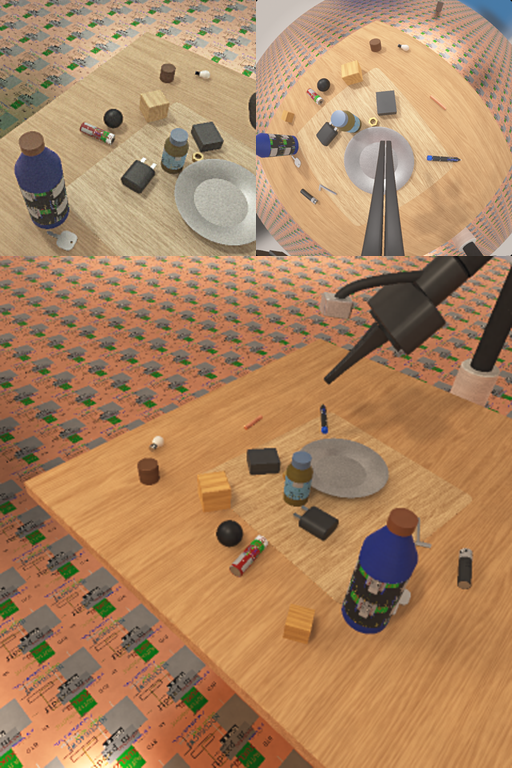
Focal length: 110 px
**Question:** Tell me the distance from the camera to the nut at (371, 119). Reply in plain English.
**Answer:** That's 26.3cm.

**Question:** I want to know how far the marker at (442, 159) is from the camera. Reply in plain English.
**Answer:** The depth is 23.6cm.

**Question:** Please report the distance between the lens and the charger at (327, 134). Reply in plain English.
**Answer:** It's 24.8cm away.

